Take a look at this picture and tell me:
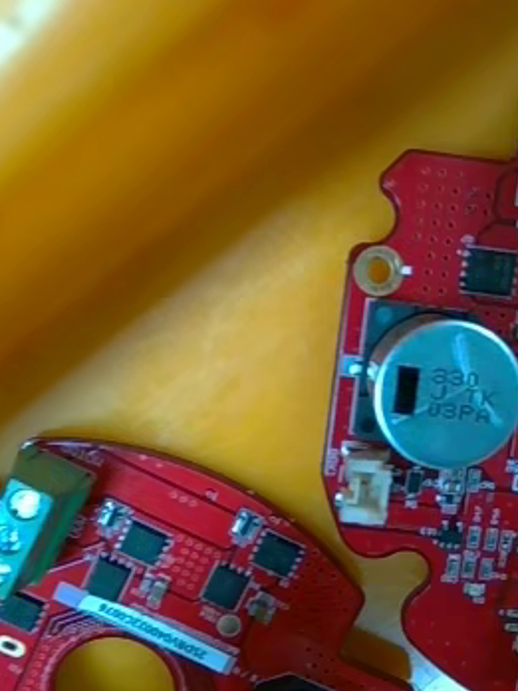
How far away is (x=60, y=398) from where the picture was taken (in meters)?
0.110

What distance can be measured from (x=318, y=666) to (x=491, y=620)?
0.094 ft

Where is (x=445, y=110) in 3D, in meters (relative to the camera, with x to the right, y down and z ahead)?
(0.023, -0.029, 0.096)

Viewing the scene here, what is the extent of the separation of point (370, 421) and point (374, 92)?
0.130ft

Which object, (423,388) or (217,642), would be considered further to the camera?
(217,642)

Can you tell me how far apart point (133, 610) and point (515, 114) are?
3.39 inches

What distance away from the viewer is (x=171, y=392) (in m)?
0.109

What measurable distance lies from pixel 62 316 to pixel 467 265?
0.168ft

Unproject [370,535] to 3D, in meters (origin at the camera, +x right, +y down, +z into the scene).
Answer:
(0.015, 0.025, 0.100)

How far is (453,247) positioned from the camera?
9.6 cm

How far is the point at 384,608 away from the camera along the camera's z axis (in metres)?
0.114

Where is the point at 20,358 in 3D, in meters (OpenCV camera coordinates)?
(-0.032, 0.002, 0.107)

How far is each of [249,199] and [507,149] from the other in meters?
0.033

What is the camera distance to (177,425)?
11.0 centimetres

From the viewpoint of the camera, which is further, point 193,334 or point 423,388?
point 193,334

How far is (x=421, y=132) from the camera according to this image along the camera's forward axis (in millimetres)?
97

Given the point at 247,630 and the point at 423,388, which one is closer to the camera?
the point at 423,388

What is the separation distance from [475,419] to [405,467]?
17 mm

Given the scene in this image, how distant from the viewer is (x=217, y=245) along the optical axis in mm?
103

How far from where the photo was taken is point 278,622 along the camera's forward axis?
4.48 inches

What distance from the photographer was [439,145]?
97 mm
